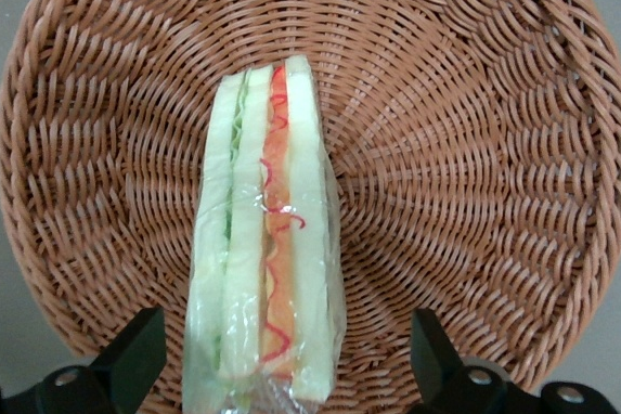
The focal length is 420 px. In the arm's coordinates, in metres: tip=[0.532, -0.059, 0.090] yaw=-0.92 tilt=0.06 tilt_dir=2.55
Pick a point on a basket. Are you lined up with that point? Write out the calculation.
Basket: pixel (453, 37)
Spot straight below the gripper: (291, 315)
Offset right in the image ~ 0.076 m
Offset up in the image ~ 0.113 m
Image right, in the arm's axes = (cos(yaw), sin(yaw)) = (cos(-0.92), sin(-0.92)) = (0.606, -0.796)
Image up, in the arm's axes = (-sin(yaw), cos(yaw)) = (0.796, 0.606)
Move = offset right * image right + offset up * image up = 0.076 * (0.606, -0.796) + 0.113 * (0.796, 0.606) = (0.136, 0.008) m
New position = tip + move = (0.532, -0.059) + (0.136, 0.008) = (0.668, -0.051) m
Distance to move = sqrt(0.136**2 + 0.008**2) = 0.136 m
Lined up (within 0.02 m)? 0.136 >= 0.02, so no
